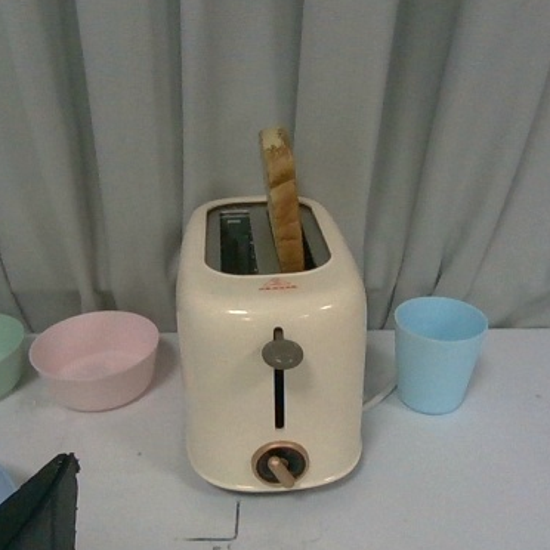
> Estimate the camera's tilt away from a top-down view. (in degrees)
66
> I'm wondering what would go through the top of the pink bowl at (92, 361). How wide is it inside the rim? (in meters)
0.109
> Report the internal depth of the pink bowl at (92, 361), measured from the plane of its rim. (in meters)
0.042
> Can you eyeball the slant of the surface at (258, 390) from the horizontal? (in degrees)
88
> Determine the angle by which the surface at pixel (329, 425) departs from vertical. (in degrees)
4
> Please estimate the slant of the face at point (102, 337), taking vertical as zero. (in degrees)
19
